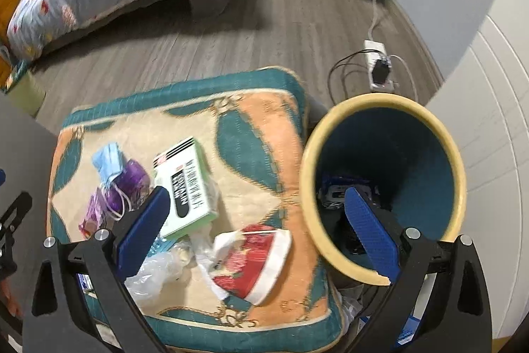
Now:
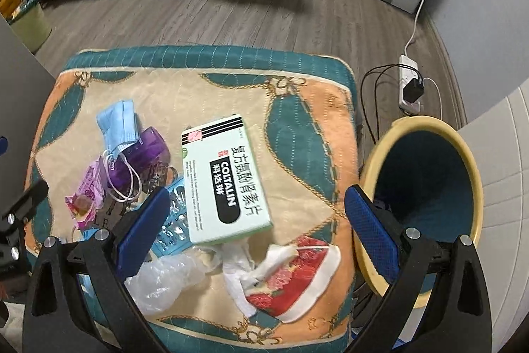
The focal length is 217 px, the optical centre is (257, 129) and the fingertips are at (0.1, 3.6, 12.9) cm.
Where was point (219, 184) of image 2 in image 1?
[177, 190]
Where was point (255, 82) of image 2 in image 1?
[203, 107]
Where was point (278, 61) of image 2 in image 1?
[218, 85]
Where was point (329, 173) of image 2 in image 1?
[271, 168]
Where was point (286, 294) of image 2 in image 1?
[246, 276]
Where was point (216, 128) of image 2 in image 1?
[175, 150]
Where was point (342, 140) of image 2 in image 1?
[282, 138]
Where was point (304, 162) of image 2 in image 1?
[248, 163]
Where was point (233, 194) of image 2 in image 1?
[185, 195]
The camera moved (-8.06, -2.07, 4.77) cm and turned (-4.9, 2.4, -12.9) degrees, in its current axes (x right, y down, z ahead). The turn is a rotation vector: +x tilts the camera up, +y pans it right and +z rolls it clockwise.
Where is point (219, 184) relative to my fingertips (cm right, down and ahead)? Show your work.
Match in image 1: (177, 190)
Lens distortion: too large to triangulate
Depth by eye ≈ 18.5 cm
Right of the camera = (x − centre x) × depth / focal length = (219 − 257) × 18.5 / 217 = -3.2 cm
Down from the camera = (y − centre y) × depth / focal length = (184 − 129) × 18.5 / 217 = 4.7 cm
From the fingertips = (right, down, depth) − fingertips = (-3.2, 4.7, 18.5) − (0.1, 3.6, 12.9) = (-3.3, 1.1, 5.6) cm
Between the fingers? no
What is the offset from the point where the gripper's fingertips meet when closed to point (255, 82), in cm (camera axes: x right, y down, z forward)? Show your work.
Match in image 1: (203, 107)
Lens distortion: small
Without the rotation = (203, 107) rotated by (4.9, -2.4, 12.9) degrees = (201, 75)
Disparity in x = 201 − 255 = -54 px
Pixels from centre = 201 − 257 = -56 px
Depth = (focal length × move right − pixels from centre × move ahead) / disparity = (217 × (-8.06) − (-56) × 4.77) / (-54) = (-1749.02 − (-267.12)) / (-54) = -1481.9 / (-54) = 27.4 cm
Right of the camera ≈ -0.2 cm
Down from the camera ≈ -6.1 cm
From the fingertips = (right, down, depth) − fingertips = (-0.2, -6.1, 27.4) − (0.1, 3.6, 12.9) = (-0.3, -9.7, 14.5) cm
Between the fingers? no
